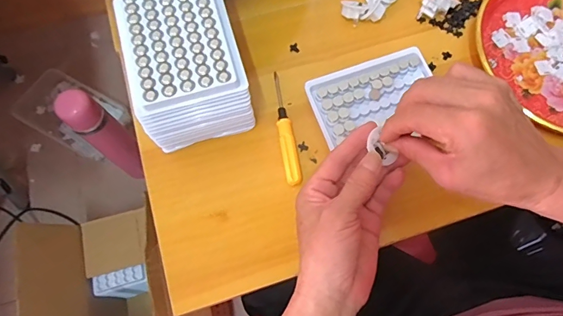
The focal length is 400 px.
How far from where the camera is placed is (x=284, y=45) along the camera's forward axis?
1.524 ft

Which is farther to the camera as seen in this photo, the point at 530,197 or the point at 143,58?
the point at 143,58

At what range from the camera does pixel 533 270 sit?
403 mm

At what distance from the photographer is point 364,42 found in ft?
1.517

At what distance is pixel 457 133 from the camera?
26.6cm

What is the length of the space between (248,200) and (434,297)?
225 mm

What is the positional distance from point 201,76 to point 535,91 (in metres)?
0.351

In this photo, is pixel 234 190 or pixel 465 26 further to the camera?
pixel 465 26

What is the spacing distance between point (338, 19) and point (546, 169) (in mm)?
286

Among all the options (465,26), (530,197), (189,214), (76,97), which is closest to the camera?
(530,197)

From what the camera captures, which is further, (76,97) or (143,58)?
(76,97)

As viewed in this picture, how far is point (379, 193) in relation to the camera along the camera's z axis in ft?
1.177

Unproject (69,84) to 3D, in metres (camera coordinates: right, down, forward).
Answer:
(-0.477, -0.166, 0.996)

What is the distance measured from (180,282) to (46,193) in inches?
26.46

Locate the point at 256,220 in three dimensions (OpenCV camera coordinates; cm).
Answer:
(-2.3, 6.2, 39.8)

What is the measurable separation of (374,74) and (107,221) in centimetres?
58.1

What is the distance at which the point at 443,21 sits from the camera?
0.463 metres

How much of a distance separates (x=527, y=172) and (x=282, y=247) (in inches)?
8.72

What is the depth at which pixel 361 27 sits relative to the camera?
1.527ft

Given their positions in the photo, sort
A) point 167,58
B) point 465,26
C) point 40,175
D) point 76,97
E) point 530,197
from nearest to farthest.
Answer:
point 530,197, point 167,58, point 465,26, point 76,97, point 40,175

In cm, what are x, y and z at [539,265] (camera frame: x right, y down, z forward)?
(27.8, 11.5, 40.3)

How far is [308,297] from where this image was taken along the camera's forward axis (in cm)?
30.6

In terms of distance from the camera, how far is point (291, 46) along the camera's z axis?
464 millimetres
